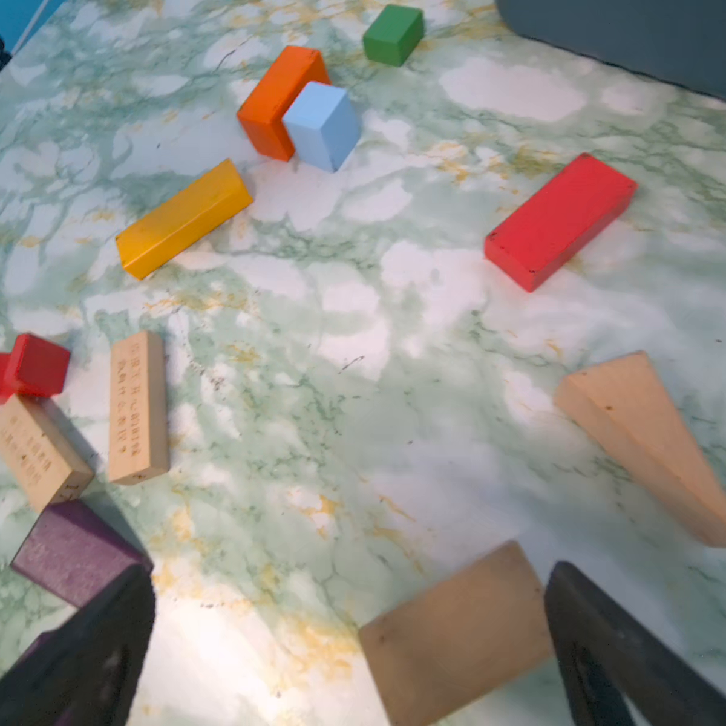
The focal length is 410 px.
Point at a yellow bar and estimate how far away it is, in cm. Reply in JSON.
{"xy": [213, 200], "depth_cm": 25.2}
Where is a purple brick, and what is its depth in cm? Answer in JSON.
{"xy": [71, 555], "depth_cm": 18.7}
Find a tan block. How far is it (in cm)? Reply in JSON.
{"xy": [51, 472], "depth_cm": 21.3}
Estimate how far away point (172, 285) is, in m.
0.254
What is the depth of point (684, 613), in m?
0.133
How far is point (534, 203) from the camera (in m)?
0.187
